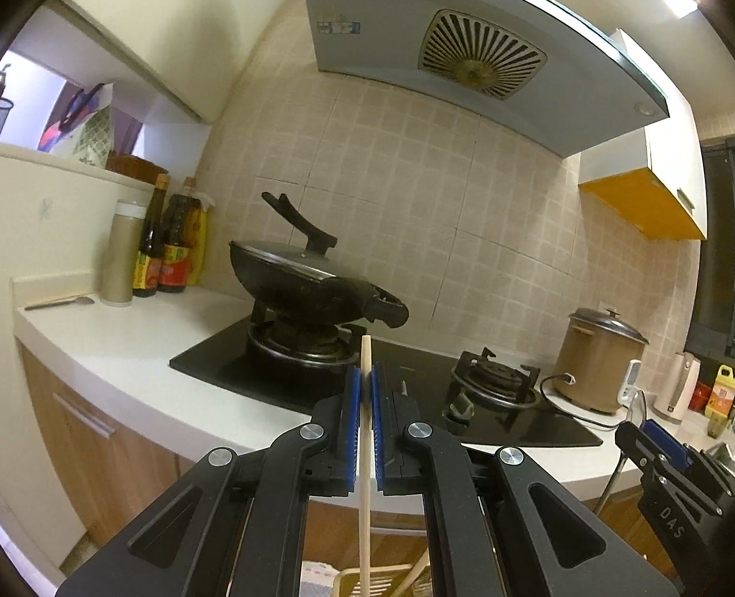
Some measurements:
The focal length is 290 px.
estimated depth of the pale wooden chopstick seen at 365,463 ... 4.6 inches
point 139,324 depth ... 15.0 inches
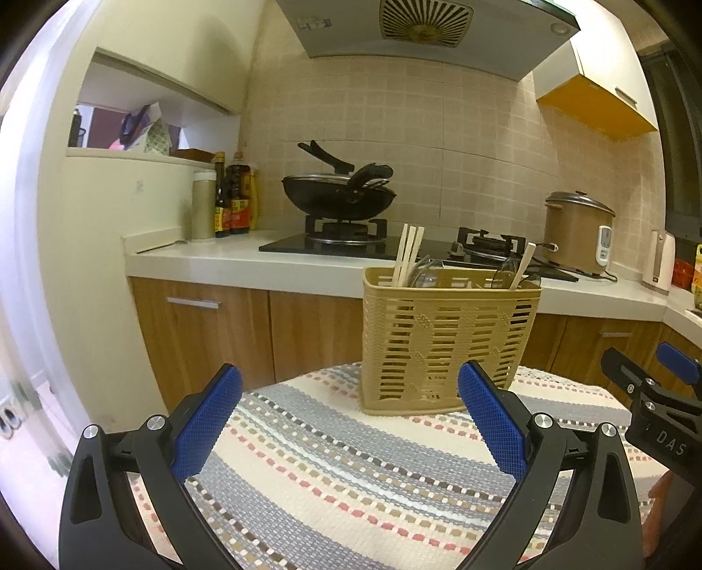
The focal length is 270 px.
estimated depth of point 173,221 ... 25.3 inches
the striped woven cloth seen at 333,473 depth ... 7.6 inches
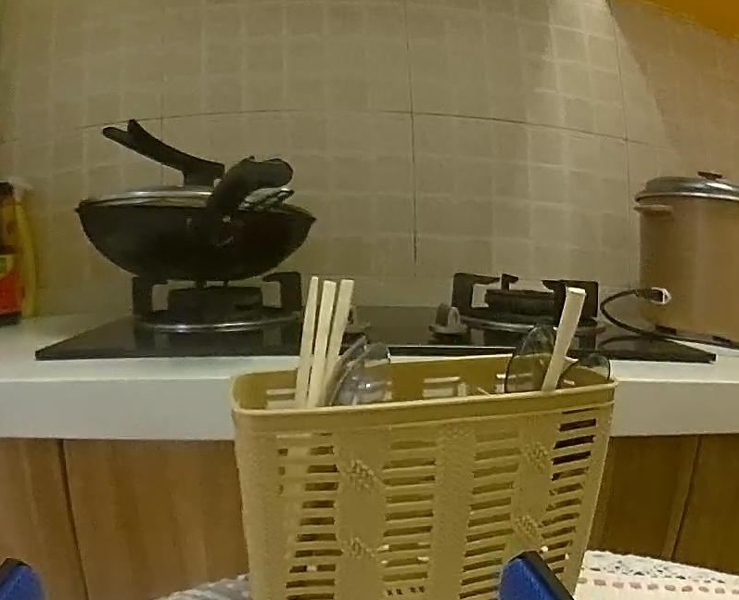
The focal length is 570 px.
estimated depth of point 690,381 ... 17.9 inches
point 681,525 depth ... 19.3 inches
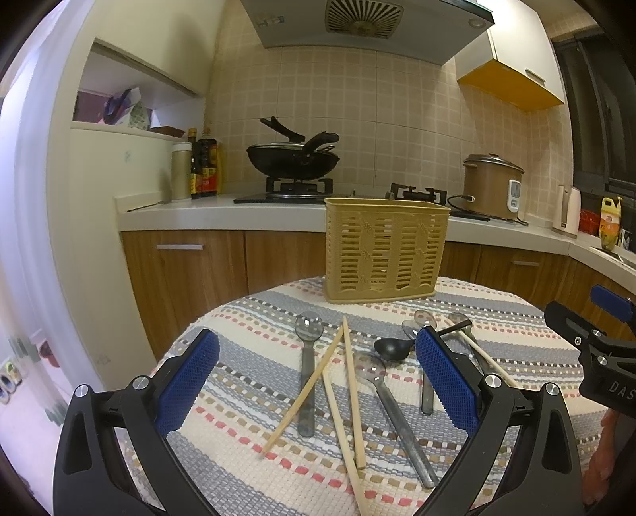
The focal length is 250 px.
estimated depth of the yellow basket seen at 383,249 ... 12.9 inches
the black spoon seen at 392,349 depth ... 9.2 inches
